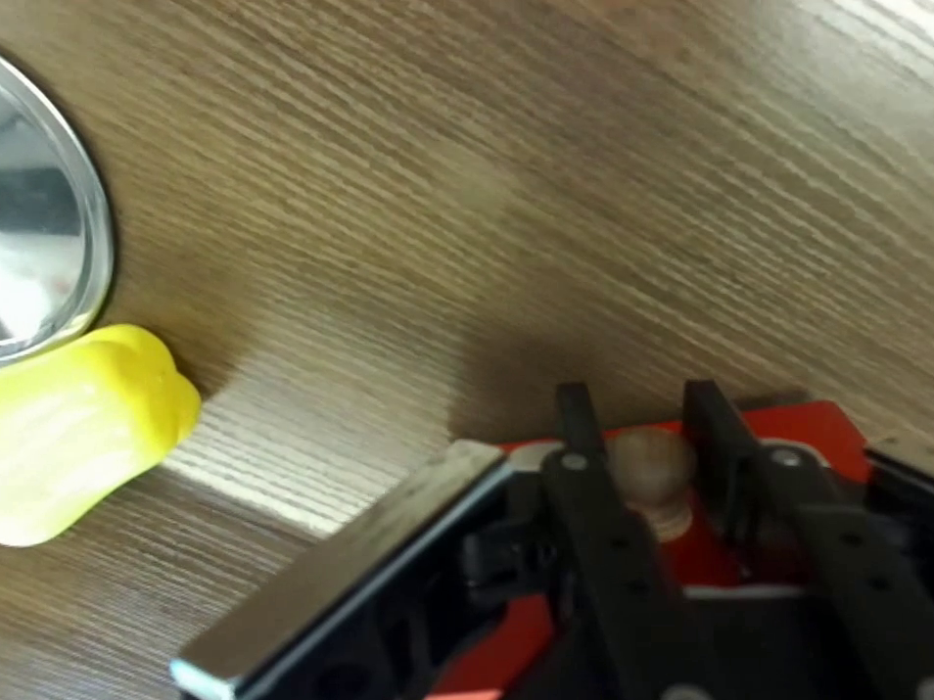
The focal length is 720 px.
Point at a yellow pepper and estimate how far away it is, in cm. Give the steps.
Location: (58, 427)
Edges: (12, 365), (104, 496)
Size in the image = sqrt((104 - 12)**2 + (496 - 365)**2) = 160 px
Physical size ~ 4.1 cm
Distance from the camera = focal length * physical size / size in the image = 720 * 4.1 / 160 = 18.4 cm
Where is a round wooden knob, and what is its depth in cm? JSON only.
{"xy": [649, 451], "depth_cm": 16.4}
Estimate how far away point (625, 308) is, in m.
0.204
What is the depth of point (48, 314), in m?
0.206
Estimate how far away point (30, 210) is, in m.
0.195
